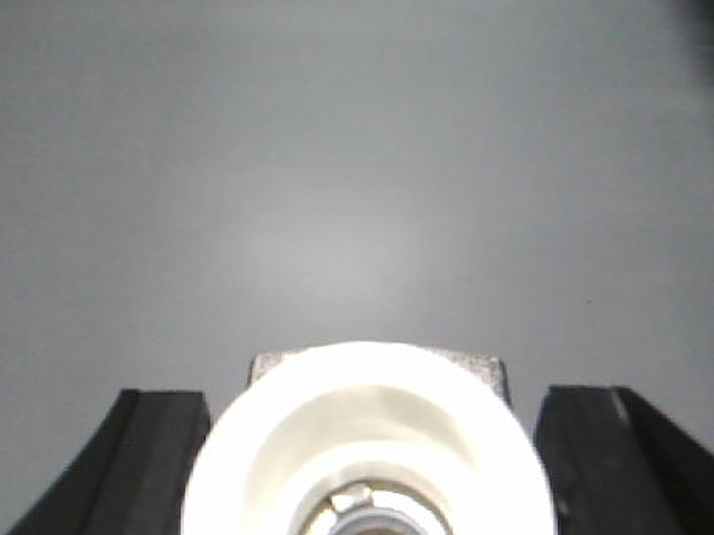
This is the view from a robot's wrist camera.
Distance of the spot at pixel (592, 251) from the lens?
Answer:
1.44 m
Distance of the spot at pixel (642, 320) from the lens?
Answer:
1.35 m
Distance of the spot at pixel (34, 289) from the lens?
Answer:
1.36 m
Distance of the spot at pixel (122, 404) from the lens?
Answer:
0.14 m
